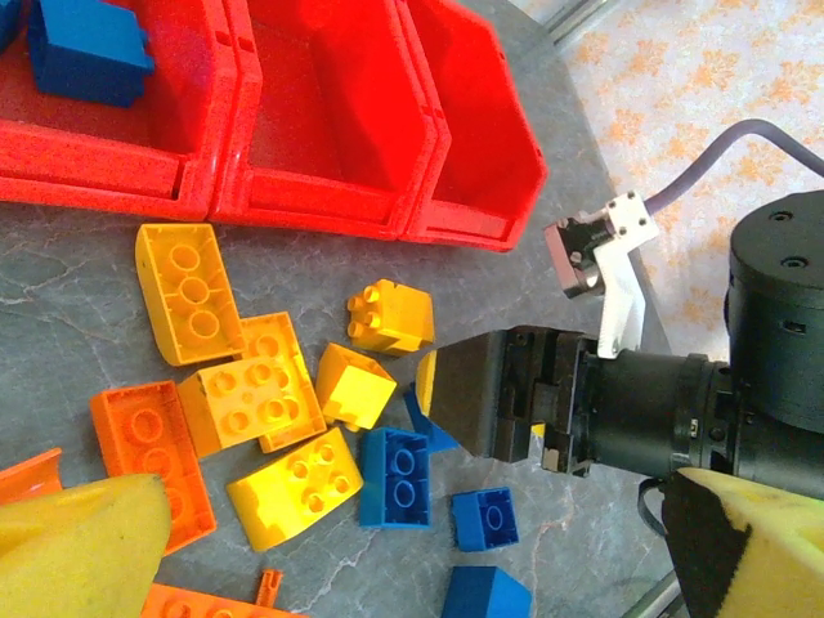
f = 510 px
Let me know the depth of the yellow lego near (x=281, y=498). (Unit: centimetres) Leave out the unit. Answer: 21.9
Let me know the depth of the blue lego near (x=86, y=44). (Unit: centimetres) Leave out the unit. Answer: 21.5
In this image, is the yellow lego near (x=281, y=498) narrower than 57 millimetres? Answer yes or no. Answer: yes
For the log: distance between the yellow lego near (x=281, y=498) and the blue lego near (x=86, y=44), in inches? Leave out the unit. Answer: 8.4
